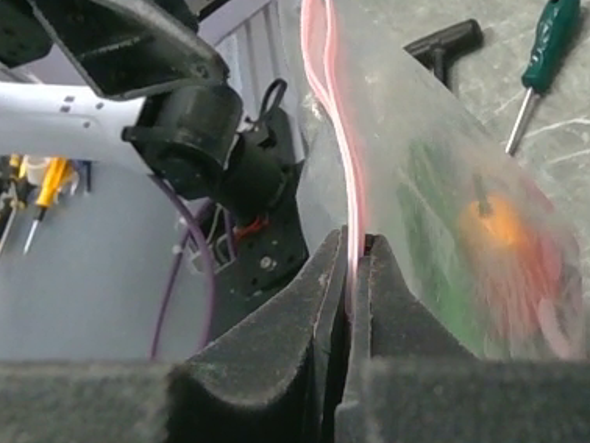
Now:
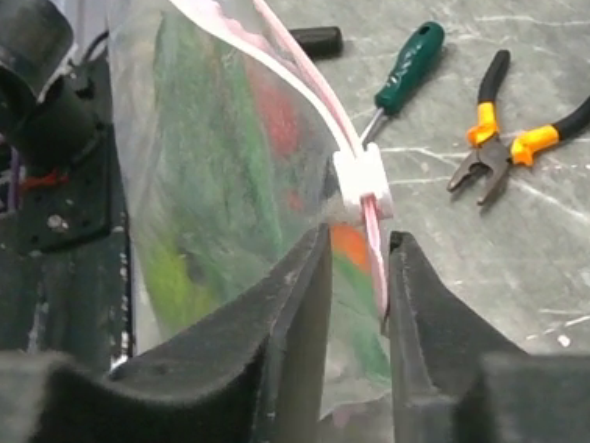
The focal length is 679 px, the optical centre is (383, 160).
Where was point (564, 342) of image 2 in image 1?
out of view
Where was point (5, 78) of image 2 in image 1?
[195, 156]
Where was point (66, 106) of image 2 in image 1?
[252, 160]
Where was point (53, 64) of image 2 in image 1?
[230, 134]
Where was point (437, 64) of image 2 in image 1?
[580, 27]
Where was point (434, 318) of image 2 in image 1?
on the gripper
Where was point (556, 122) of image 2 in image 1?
out of view
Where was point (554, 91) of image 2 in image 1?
out of view
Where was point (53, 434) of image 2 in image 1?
on the gripper
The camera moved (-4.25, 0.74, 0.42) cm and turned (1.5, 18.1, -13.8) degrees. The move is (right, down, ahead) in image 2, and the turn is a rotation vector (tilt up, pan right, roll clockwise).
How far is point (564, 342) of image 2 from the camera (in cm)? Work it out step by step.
Same point in image 1: out of view, so can't triangulate
Depth by eye ~ 39.2 cm
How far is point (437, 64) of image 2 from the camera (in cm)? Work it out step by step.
Same point in image 1: (580, 27)
Lens distortion: small
With the camera's turn undone = (580, 27) rotated by (-1.5, -18.1, 13.8) degrees = (384, 74)
Parallax in x = 384 - 437 = -53 px
Pixels from centre = 384 - 383 = 1 px
Depth = (focal length * move right - pixels from centre * move ahead) / parallax = (679 * (-4.25) - 1 * 0.42) / (-53) = (-2885.75 - 0.42) / (-53) = -2886.17 / (-53) = 54.5 cm
